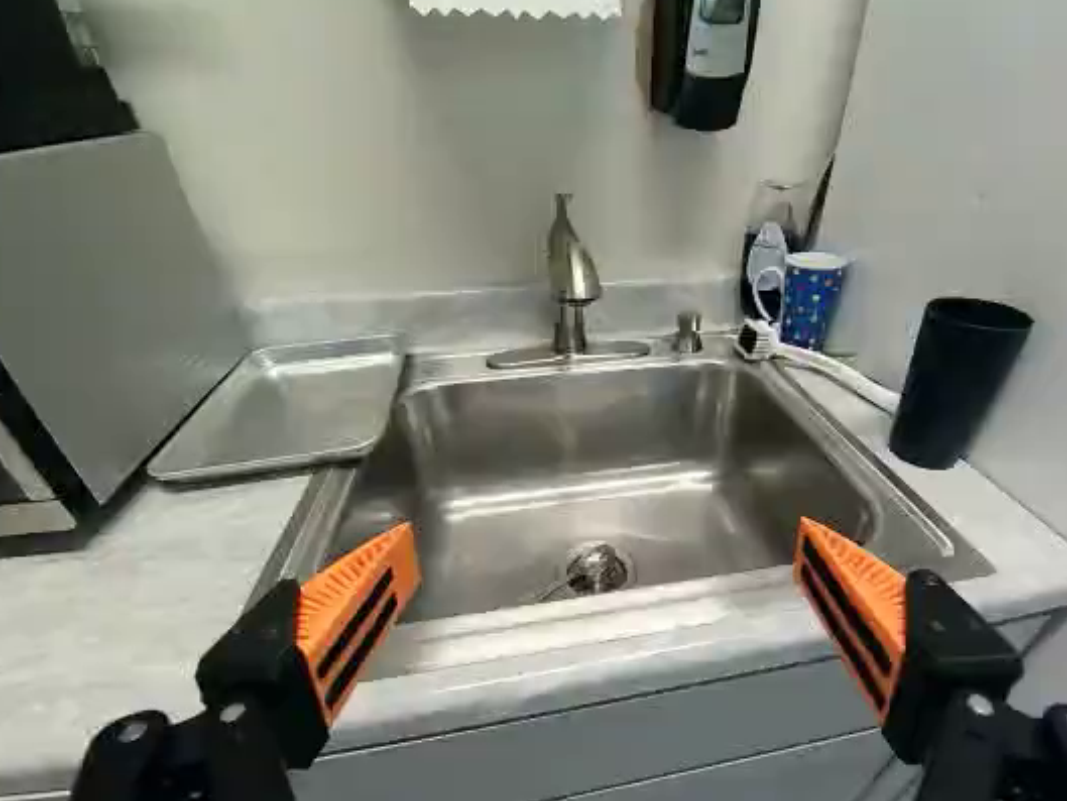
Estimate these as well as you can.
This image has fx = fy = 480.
If this photo were flipped vertically, top to bottom, would the blue dotted mug at pixel column 813, row 273 be on the right or left side of the faucet at pixel column 571, row 271?
right
Suppose the picture is spun 180°: on which side of the faucet at pixel column 571, row 271 does the blue dotted mug at pixel column 813, row 273 land, left or right?
left
If the dark cup at pixel column 971, row 341 were pushed to the right in the image, would it end up nearer the photo's centre?
no
